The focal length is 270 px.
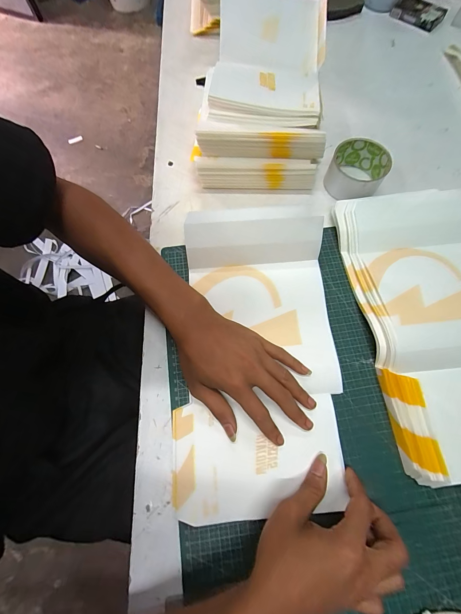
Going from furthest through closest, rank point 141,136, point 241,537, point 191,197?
1. point 141,136
2. point 191,197
3. point 241,537

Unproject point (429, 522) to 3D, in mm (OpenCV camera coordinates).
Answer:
(205, 223, 277)

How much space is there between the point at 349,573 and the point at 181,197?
1.529 feet

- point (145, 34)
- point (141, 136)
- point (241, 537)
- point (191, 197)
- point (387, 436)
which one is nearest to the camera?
point (241, 537)

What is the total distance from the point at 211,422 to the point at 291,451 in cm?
9.3

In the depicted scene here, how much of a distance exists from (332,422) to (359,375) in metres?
0.07

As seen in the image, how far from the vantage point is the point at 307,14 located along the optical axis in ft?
1.44

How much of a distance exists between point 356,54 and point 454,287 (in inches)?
21.53

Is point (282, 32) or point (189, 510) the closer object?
point (189, 510)

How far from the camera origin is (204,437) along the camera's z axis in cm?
29.7

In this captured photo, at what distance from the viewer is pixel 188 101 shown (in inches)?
20.38

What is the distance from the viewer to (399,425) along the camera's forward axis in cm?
29.2

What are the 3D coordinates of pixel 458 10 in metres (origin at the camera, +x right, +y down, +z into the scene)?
(0.485, -0.633, 0.571)

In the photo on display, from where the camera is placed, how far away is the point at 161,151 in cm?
45.2

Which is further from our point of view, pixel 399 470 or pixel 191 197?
pixel 191 197

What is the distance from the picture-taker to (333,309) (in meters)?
0.35

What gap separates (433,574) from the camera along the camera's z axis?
0.860 ft

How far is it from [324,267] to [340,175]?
139mm

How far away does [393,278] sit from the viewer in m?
0.35

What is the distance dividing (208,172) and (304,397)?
0.33 m

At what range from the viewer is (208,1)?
51.8 centimetres

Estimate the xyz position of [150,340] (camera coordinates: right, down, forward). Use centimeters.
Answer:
(-10.2, 4.3, 34.2)
